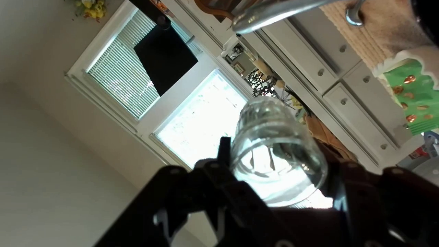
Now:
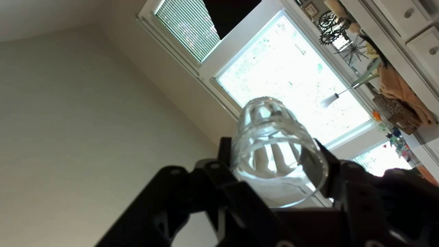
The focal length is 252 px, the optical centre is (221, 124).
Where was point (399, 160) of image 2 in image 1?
hidden
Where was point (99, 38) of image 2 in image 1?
[17, 97]
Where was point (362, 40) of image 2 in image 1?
[287, 94]
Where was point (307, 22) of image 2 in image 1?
[239, 79]
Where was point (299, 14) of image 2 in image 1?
[231, 73]
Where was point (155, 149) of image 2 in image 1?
[86, 219]
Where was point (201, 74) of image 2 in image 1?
[140, 131]
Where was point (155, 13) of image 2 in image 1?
[87, 71]
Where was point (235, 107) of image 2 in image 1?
[176, 161]
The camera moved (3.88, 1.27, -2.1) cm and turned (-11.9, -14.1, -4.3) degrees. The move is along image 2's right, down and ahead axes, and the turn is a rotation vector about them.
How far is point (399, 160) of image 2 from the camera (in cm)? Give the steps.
Same point in image 1: hidden, so can't triangulate
Estimated depth ≈ 213.8 cm
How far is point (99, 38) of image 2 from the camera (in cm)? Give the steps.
Same point in image 1: (17, 97)
Lens distortion: small
Without the rotation = (17, 97) rotated by (11.9, 14.1, 4.3) degrees = (102, 38)
Parallax in x = 102 − 99 = 3 px, too small to triangulate
Estimated depth ≈ 249.2 cm
